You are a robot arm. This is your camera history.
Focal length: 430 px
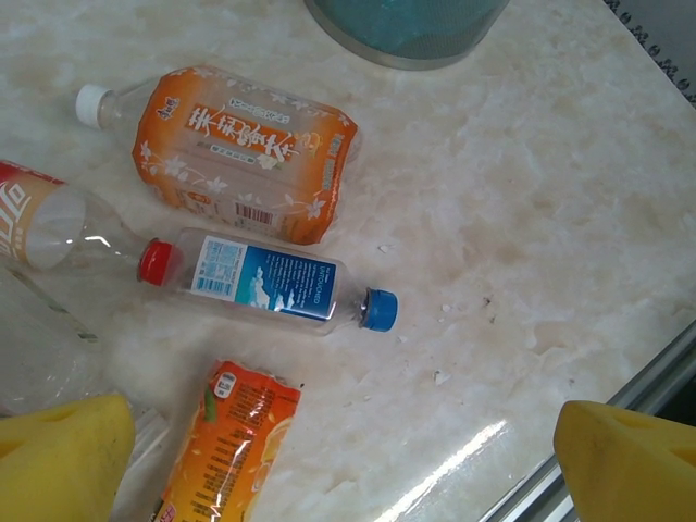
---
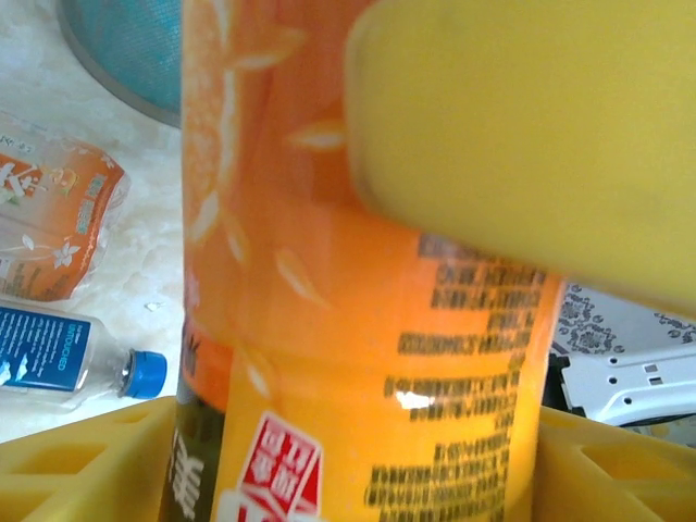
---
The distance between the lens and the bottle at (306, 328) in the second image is 0.053 meters.
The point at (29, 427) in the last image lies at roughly 0.254 meters from the camera.
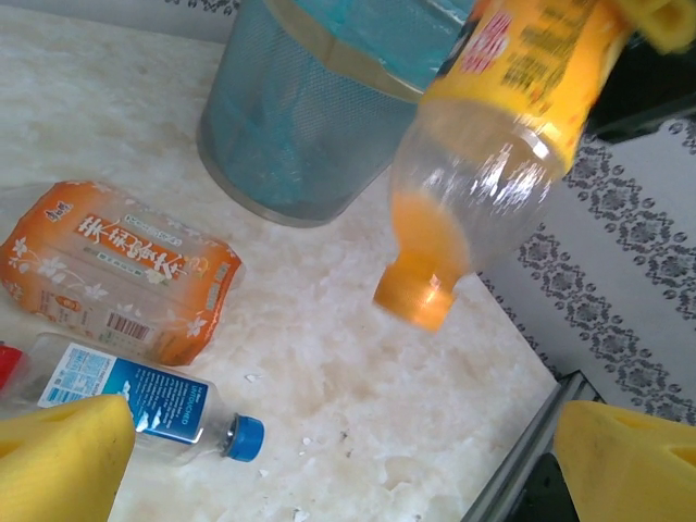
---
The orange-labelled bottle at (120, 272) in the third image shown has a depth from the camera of 0.282 meters.
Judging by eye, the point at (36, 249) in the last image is 0.266 meters from the camera.
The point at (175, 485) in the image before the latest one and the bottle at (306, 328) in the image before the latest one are 0.036 meters apart.
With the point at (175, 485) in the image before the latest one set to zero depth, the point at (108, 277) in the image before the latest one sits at 0.256 meters.
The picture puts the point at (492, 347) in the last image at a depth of 0.599 meters.
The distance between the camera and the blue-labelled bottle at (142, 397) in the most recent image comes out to 0.264 meters.
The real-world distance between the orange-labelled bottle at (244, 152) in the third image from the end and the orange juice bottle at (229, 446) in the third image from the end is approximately 0.184 meters.
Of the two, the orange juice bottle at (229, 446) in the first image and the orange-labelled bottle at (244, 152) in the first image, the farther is the orange-labelled bottle.
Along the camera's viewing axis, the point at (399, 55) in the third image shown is 0.346 meters out.
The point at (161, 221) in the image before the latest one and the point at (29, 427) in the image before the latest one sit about 0.182 meters from each other.
